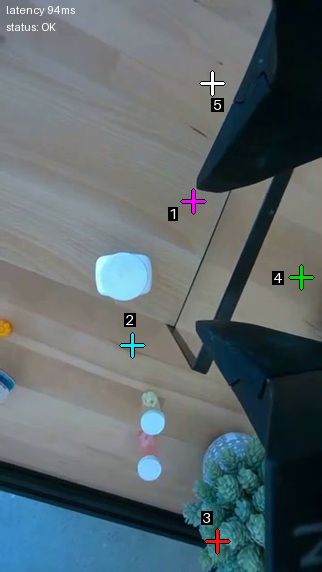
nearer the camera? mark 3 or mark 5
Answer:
mark 3
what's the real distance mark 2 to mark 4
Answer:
9.7 inches
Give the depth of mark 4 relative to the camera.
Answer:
15.6 inches
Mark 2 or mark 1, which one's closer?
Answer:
mark 1
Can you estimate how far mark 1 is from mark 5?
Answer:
6.5 inches
